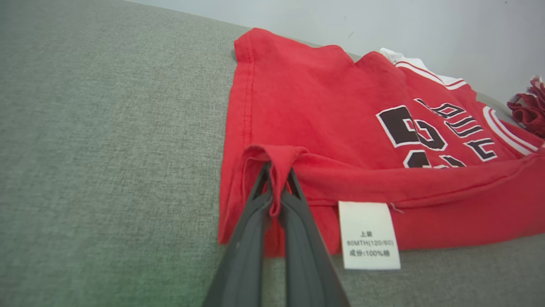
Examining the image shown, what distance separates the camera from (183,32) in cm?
23.0

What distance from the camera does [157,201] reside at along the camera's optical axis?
10.3 centimetres

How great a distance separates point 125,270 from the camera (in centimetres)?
8.4

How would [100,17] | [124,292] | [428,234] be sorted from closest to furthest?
[124,292], [428,234], [100,17]

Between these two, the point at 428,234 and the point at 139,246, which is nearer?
the point at 139,246

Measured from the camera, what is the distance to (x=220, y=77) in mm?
179

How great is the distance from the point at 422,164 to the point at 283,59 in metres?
0.143

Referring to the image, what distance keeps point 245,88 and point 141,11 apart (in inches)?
8.23

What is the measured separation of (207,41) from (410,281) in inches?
10.58

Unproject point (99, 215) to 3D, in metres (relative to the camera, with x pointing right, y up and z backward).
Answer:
(-0.078, -0.031, -0.093)

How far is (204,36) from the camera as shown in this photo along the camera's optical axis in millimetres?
236

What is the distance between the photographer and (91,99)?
0.130 meters

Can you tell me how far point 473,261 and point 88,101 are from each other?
0.276 m

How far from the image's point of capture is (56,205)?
9.0 centimetres

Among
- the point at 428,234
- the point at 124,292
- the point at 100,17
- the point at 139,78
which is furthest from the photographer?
the point at 100,17

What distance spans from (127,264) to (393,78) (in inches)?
10.55

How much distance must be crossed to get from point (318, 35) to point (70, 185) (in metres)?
0.566

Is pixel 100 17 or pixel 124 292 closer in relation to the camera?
pixel 124 292

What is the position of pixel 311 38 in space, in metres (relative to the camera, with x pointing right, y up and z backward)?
(0.103, 0.277, -0.523)

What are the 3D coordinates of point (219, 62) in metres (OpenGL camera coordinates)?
(-0.048, 0.080, -0.196)

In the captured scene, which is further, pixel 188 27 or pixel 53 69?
pixel 188 27

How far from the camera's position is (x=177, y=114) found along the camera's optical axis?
13.9cm

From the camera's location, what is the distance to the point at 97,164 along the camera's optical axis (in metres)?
0.106
